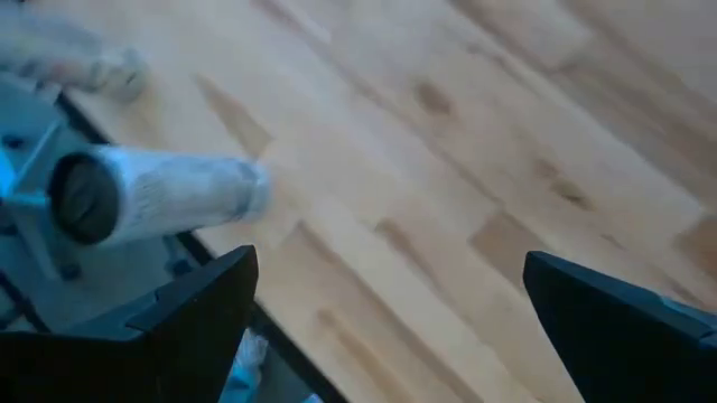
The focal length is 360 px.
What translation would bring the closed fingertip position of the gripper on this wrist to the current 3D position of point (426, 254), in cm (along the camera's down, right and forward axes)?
(2.5, 4.1, 19.9)

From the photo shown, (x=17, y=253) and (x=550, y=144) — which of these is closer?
(x=550, y=144)

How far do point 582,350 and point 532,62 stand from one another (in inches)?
9.89

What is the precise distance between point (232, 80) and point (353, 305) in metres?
0.243

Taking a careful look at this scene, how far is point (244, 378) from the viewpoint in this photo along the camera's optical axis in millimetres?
1260

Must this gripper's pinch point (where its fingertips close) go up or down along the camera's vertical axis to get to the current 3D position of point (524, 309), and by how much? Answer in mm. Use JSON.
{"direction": "down", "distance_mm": 67}

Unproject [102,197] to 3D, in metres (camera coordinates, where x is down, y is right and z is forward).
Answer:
(-0.003, -0.143, 0.196)

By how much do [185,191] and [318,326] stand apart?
0.177 m

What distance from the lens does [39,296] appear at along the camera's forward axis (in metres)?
1.610

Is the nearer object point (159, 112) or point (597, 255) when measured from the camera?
point (597, 255)

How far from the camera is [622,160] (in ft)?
0.866

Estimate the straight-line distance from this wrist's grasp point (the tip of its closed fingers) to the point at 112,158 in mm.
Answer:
180

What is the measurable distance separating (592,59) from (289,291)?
1.038ft

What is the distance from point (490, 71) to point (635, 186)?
13.7cm

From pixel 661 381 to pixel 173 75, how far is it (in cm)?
42.4

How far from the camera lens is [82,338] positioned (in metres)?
0.046

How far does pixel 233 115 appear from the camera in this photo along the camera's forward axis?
13.84 inches

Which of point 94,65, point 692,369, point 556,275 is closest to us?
point 692,369

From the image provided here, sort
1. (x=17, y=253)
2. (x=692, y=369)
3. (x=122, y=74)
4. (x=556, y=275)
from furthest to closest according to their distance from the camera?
(x=17, y=253), (x=122, y=74), (x=556, y=275), (x=692, y=369)

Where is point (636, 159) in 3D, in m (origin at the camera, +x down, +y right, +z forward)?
(-0.031, 0.197, 0.261)

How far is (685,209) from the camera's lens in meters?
0.255

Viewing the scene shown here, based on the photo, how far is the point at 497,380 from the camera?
0.299m

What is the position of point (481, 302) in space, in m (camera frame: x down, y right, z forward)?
(0.082, 0.096, 0.299)

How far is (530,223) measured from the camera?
28.4 centimetres

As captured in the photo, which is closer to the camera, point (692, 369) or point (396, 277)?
point (692, 369)

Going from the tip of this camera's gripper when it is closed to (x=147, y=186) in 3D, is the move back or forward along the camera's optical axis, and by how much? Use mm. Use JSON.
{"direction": "forward", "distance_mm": 99}

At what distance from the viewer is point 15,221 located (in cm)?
152.0
